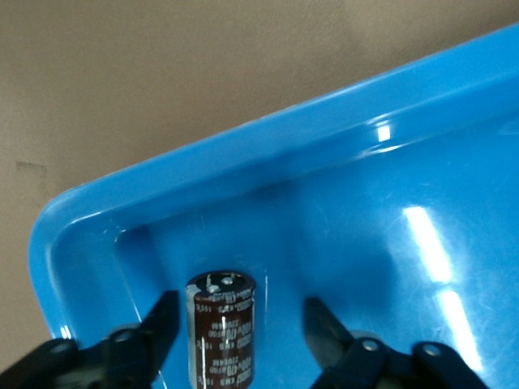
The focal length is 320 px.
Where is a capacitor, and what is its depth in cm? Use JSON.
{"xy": [220, 296], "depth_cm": 12.4}
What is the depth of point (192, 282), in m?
0.136
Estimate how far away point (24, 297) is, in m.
0.185
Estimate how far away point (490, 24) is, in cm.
11.7
